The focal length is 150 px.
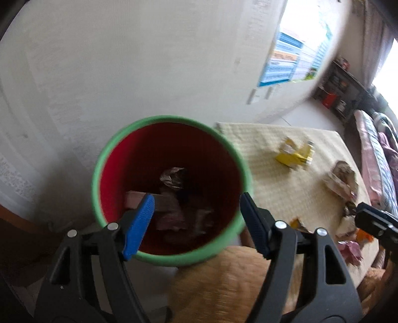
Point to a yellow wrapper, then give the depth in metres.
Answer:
(296, 154), 0.254 metres

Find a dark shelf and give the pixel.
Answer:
(340, 92)

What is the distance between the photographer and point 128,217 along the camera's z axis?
0.082m

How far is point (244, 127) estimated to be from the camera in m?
0.334

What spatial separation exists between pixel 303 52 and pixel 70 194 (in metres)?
1.299

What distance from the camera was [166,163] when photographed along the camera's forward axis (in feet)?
1.117

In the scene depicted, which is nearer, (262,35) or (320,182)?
(320,182)

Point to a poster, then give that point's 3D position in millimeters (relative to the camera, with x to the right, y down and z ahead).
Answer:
(293,57), at (518, -537, 578)

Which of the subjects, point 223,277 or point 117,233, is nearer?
point 117,233

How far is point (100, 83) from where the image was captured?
227mm

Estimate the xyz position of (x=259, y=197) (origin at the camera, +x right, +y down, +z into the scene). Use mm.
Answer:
(104, 70, 240)

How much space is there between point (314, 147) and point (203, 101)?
368 millimetres

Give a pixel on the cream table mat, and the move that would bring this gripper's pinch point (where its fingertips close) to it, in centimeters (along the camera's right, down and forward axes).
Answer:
[273, 178], offset (14.5, 0.8, 13.5)

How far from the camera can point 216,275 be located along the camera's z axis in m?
0.112

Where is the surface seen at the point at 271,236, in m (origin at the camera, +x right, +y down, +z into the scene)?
(0.039, 0.043, 0.067)

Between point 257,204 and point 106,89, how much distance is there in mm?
353

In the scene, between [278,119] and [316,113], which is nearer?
[278,119]

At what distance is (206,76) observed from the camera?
391 mm

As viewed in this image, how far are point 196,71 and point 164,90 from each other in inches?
3.86

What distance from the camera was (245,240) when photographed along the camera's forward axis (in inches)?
7.95

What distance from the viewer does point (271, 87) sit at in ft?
2.241
